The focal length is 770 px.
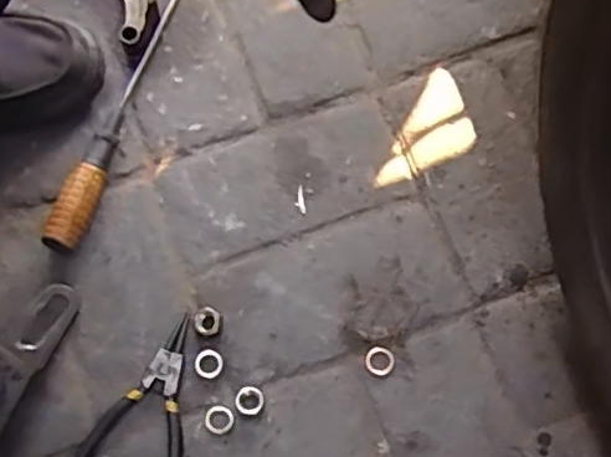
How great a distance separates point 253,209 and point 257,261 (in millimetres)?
44

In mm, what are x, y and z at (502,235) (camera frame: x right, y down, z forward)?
(154, 6, 612)

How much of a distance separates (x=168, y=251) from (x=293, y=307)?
4.25 inches

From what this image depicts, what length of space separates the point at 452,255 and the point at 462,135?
0.10 metres

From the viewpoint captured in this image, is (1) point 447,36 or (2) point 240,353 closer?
(2) point 240,353

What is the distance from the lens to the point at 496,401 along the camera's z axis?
571 mm

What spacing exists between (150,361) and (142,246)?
0.09 metres

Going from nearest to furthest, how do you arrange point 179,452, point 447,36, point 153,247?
1. point 179,452
2. point 153,247
3. point 447,36

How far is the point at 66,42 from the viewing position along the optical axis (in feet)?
2.00

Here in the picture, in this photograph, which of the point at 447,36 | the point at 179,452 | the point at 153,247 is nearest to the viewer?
the point at 179,452

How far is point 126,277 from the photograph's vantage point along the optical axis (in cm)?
59.1

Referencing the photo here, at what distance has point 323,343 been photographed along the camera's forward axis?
0.58m

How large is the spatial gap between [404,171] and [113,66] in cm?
25.6

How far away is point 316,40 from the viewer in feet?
2.18

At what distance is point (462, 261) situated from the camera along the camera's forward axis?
604 millimetres

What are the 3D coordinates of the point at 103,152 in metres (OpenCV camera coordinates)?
(-0.158, -0.059, 0.605)

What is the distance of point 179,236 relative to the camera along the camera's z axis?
604mm

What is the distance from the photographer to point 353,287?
0.59 metres

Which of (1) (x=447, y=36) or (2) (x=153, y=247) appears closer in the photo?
(2) (x=153, y=247)

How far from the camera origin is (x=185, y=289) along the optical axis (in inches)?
23.12

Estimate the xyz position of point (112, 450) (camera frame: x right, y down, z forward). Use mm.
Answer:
(-143, 163, 551)

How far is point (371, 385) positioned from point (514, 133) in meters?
0.24

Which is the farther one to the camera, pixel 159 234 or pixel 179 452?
pixel 159 234
